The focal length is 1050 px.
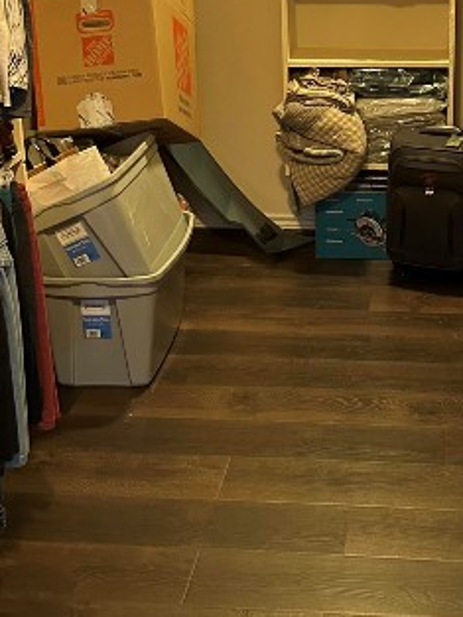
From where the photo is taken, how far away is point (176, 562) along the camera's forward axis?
7.98 ft

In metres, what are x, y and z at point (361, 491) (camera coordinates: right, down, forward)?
(0.32, 0.44, 2.63)

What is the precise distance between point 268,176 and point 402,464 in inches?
77.4

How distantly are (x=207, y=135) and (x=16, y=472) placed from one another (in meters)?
2.02

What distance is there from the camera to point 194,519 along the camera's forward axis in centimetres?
258

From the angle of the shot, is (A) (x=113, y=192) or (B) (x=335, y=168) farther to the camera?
(B) (x=335, y=168)

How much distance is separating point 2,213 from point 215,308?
4.65 ft

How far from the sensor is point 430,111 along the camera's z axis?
393 cm

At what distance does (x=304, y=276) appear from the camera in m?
3.97

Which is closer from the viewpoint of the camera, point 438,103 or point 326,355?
point 326,355

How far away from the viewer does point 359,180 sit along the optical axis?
397 cm

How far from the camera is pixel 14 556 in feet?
8.14

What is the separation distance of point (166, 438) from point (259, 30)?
1.96m

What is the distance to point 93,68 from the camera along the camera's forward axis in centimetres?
344

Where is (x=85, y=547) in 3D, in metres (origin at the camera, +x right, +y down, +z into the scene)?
(-0.32, 0.52, 2.50)

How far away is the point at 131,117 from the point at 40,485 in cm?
132

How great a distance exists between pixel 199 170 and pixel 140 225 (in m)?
1.14

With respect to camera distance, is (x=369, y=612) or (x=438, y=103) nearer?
(x=369, y=612)

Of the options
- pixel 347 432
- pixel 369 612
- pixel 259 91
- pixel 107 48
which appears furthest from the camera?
pixel 259 91

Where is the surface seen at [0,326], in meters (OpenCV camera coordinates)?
(-0.50, 0.03, 2.41)

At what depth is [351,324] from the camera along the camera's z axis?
11.7 feet

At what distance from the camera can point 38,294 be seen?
258cm

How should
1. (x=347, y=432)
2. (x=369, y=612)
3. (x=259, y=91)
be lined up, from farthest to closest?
(x=259, y=91)
(x=347, y=432)
(x=369, y=612)
